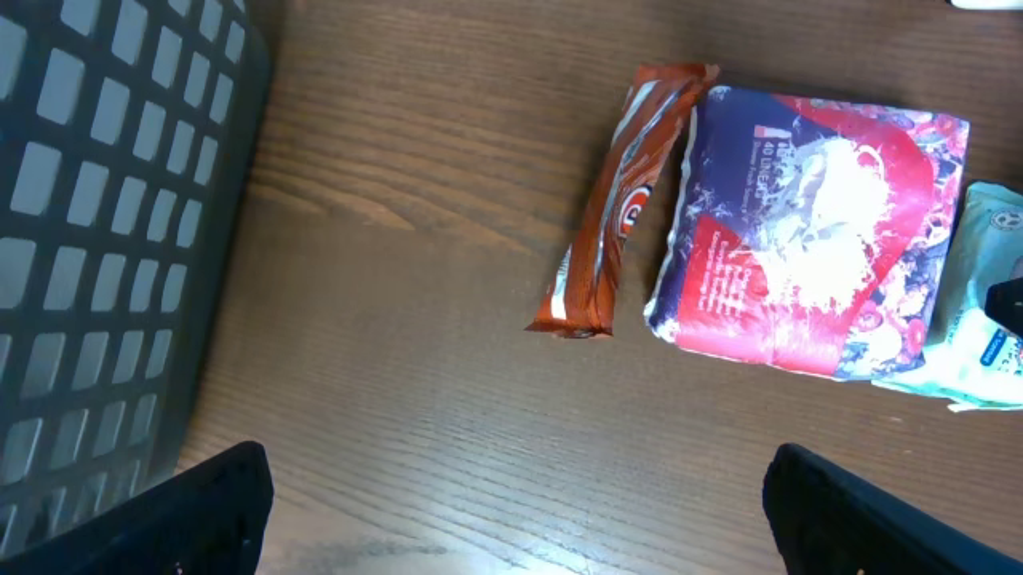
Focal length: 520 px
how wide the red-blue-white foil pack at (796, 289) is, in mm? 120mm.
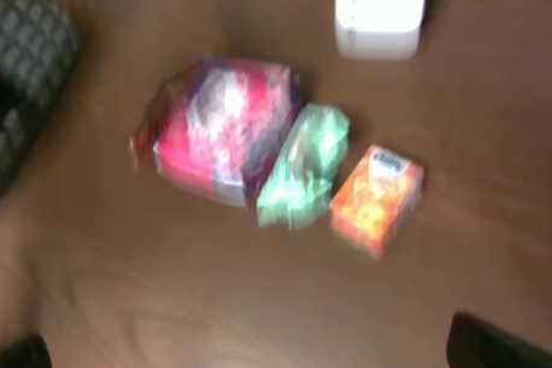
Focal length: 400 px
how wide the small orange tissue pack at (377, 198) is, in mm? 60mm.
